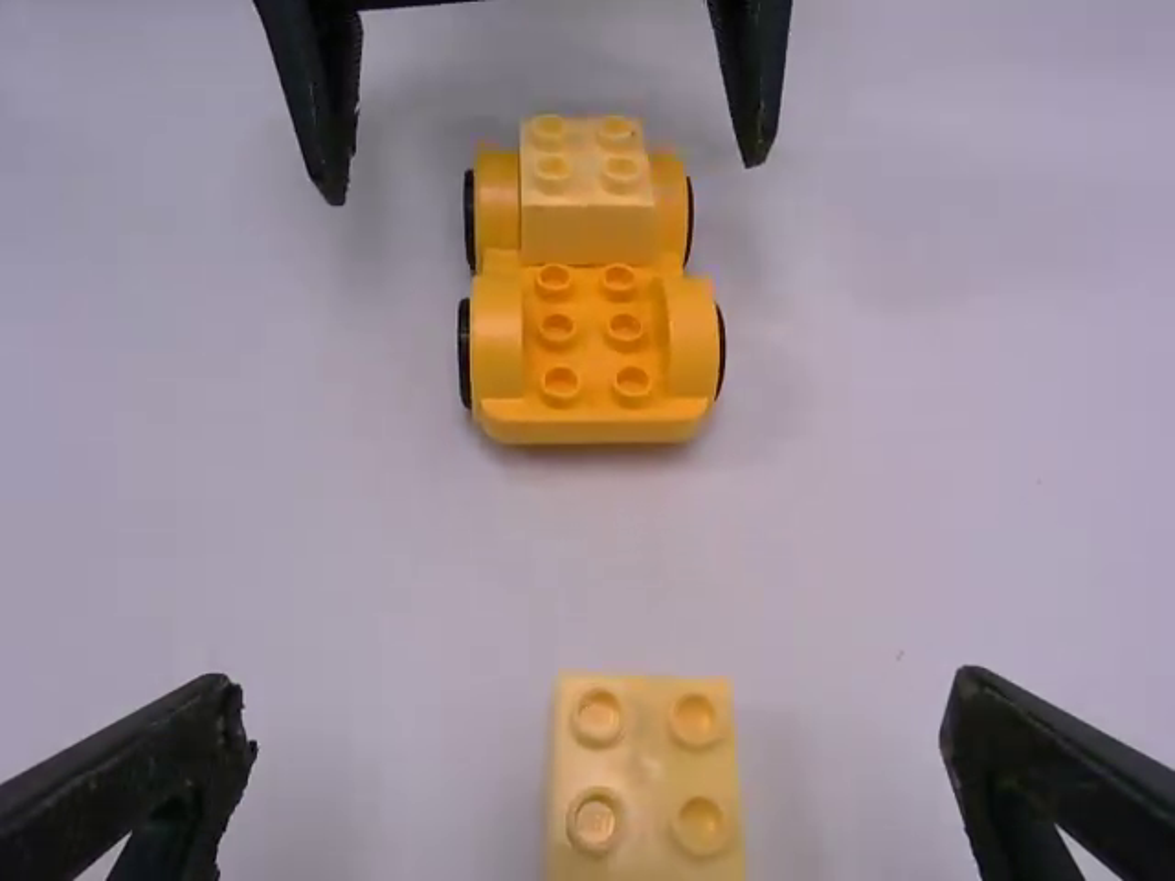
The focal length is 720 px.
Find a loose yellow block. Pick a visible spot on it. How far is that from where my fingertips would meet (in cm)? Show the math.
Where the fingertips would meet: at (595, 712), depth ≈ 9.5 cm
Loose yellow block: at (643, 782), depth ≈ 11.8 cm
Forward = object depth - fingertip depth = 11.8 - 9.5 = 2.3 cm
Right of the fingertips ≈ 0.8 cm
Down from the fingertips ≈ 2.0 cm
Straight-line distance = √(forward² + right² + down²) = √(2.3² + 0.8² + 2.0²) = 3.2 cm
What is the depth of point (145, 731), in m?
0.08
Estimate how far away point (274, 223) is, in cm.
21.3
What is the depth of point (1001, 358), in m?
0.20
